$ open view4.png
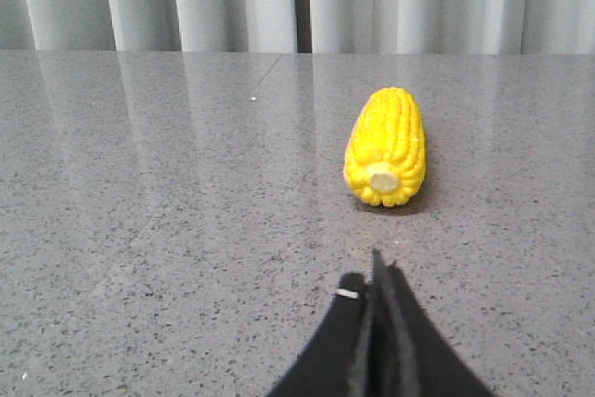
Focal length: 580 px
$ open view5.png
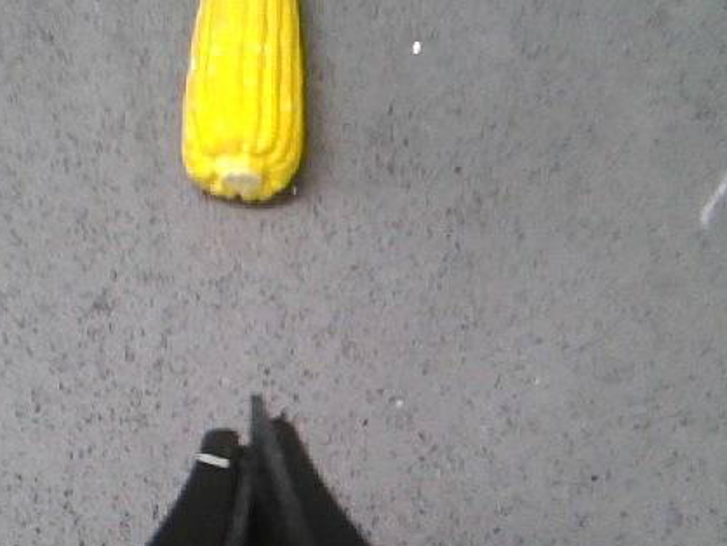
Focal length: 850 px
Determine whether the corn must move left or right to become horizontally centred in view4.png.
left
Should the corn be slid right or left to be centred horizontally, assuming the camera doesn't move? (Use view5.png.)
right
